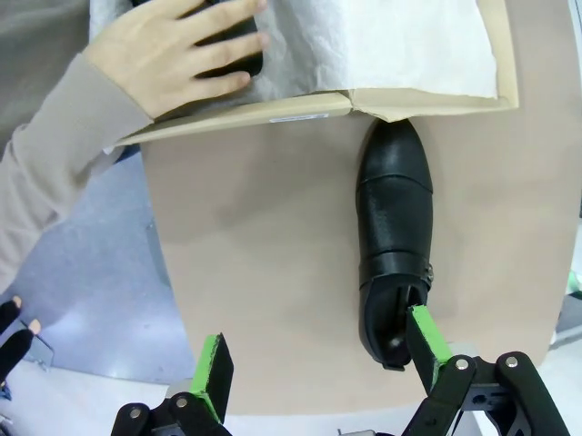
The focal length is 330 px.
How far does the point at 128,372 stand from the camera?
1774mm

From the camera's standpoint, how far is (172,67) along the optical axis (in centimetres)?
20.6

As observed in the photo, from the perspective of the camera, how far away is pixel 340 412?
487mm

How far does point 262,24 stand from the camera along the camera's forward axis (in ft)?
0.853

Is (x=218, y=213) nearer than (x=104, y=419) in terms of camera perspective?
Yes

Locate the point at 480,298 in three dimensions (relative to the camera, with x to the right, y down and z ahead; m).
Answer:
(0.266, 0.106, 0.412)

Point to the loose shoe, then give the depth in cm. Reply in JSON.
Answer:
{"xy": [396, 236], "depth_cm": 31.4}

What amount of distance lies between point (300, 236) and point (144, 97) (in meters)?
0.242

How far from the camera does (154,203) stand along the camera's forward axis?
0.389m

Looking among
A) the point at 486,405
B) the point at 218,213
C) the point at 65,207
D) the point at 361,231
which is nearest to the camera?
the point at 486,405

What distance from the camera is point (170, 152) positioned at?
36.9 cm

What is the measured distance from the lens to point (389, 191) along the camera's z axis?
1.062 ft

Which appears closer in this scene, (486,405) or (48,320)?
(486,405)

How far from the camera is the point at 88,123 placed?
199 mm

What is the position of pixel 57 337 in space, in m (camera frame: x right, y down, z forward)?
(-1.596, 0.766, 1.738)

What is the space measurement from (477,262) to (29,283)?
2.306m

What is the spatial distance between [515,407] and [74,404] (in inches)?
118.20

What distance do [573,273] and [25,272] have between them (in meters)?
2.526
